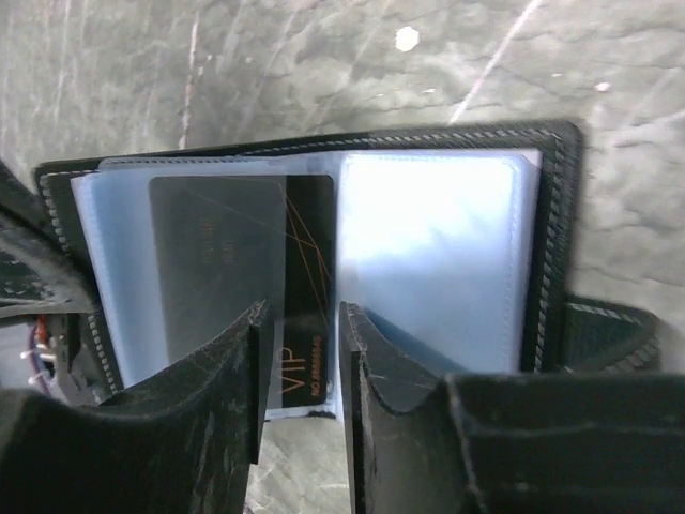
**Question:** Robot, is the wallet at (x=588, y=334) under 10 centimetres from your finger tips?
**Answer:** Yes

